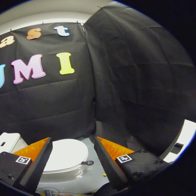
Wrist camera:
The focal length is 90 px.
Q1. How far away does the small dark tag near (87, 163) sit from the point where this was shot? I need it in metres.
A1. 0.337

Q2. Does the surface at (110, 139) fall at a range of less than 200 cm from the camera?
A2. Yep

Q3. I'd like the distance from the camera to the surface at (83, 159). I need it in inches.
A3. 14.4

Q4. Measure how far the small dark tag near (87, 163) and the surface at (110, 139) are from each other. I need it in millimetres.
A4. 752

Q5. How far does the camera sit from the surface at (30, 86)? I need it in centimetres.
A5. 63.5

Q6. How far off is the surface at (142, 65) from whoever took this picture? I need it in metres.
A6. 0.636

